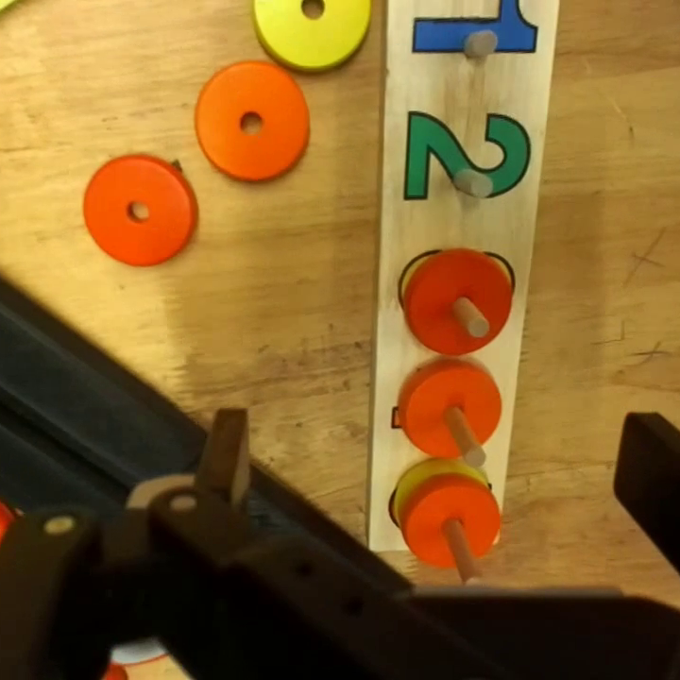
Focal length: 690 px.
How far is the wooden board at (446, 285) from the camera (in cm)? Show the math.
Actual size ~ 5.4 cm
Opposite edges: (377, 283), (527, 289)
Size in pixels = sqrt((527 - 377)**2 + (289 - 283)**2) = 150 px
Distance from the camera = focal length * actual size / size in pixels = 690 * 5.4 / 150 = 24.8 cm
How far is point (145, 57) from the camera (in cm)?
22.1
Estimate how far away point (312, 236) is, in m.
0.245
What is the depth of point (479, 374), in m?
0.245
